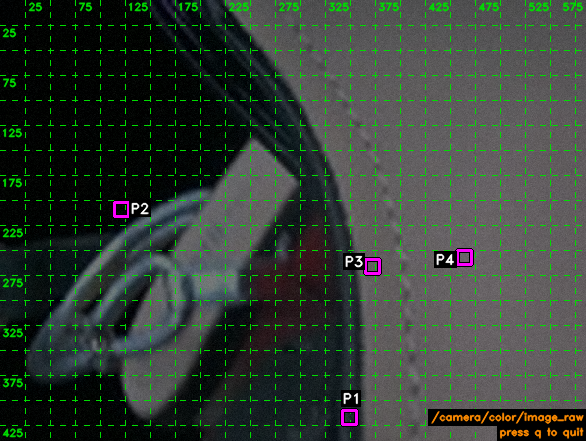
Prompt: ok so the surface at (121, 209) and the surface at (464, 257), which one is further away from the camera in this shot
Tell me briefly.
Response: The surface at (121, 209) is more distant.

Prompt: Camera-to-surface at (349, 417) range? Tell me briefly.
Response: The surface at (349, 417) sits about 0.075 meters away.

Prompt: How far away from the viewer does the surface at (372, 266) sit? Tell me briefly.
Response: That's 0.080 meters.

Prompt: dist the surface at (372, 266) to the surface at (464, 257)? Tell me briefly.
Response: roughly 0.008 meters

